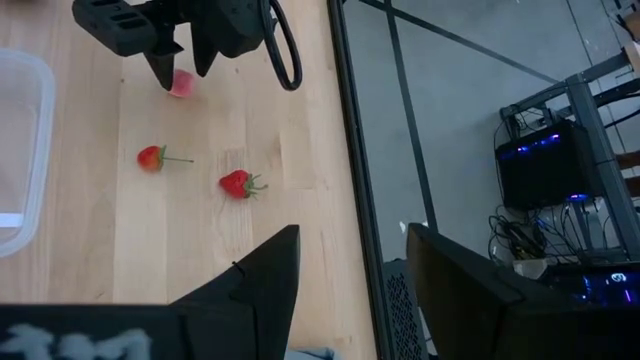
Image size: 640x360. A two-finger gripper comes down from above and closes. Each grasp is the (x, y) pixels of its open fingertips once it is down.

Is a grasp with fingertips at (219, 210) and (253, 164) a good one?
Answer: Yes

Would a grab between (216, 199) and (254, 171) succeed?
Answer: Yes

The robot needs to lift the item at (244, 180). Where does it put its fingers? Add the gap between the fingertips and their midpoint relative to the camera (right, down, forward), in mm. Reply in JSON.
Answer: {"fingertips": [[218, 167], [255, 205]], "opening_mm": 62, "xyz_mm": [-99, 5, 387]}

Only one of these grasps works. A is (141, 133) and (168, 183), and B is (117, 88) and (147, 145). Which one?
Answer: A

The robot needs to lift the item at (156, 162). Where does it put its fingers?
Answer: [[146, 140], [164, 177]]

